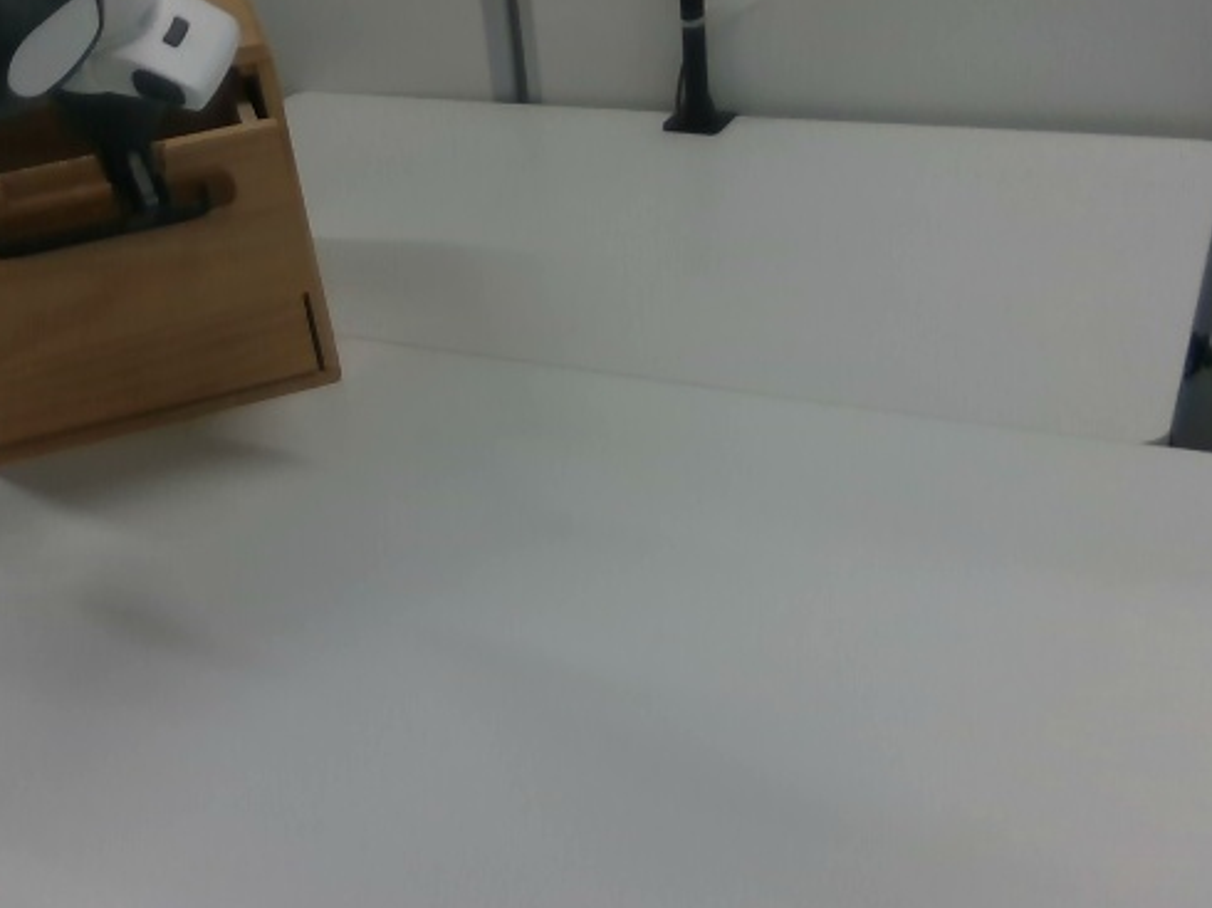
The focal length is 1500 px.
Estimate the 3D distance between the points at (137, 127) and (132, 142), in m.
0.012
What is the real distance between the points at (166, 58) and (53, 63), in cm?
9.7
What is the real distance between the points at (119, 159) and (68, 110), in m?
0.050
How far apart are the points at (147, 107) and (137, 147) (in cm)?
3.1
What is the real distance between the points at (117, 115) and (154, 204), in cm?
7.0
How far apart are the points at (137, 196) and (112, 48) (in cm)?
13.6
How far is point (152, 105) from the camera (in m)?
0.958
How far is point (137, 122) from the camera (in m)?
0.959
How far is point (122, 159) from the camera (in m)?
0.980
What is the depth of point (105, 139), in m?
0.962
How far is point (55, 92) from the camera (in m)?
0.935
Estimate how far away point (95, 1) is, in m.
0.816
